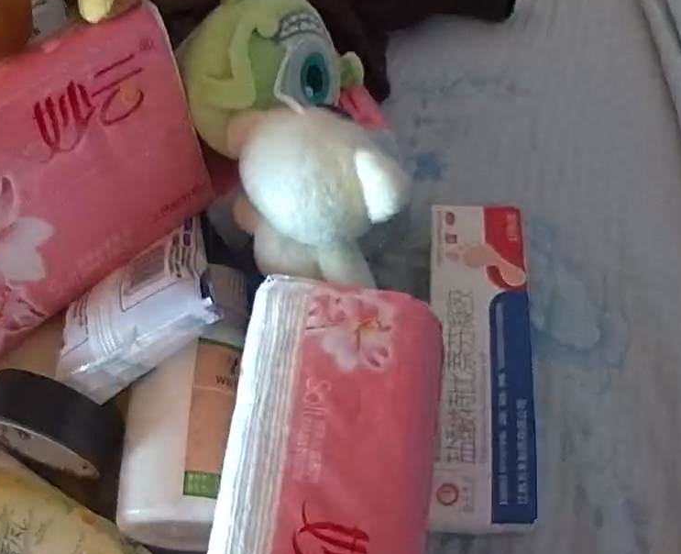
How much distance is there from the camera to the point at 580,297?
229mm

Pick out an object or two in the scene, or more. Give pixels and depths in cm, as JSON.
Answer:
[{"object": "green one-eyed plush", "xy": [269, 57], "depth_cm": 17.7}]

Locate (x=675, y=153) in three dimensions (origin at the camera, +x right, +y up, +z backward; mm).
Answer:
(178, 76, -267)

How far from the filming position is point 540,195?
0.864ft

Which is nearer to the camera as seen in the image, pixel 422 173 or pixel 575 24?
pixel 422 173

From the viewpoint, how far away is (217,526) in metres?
0.12

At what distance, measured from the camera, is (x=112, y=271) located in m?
0.20

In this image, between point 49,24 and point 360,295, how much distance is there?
0.451 feet

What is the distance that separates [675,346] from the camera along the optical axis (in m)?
0.21

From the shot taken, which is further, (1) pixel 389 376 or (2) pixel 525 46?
(2) pixel 525 46

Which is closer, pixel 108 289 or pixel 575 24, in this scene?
pixel 108 289

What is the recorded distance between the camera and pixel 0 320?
0.560ft

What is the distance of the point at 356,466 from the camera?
120 millimetres

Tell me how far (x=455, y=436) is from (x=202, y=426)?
84mm

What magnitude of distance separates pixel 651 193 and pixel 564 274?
0.241ft

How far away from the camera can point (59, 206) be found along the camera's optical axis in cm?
16.8

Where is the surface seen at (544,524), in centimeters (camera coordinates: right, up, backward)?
(7.4, -8.6, -18.0)

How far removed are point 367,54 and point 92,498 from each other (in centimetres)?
25.2
